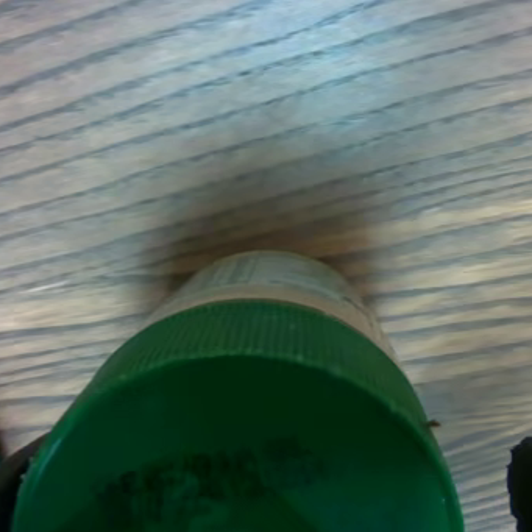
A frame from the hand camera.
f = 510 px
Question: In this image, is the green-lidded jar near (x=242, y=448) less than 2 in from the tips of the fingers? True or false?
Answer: True.

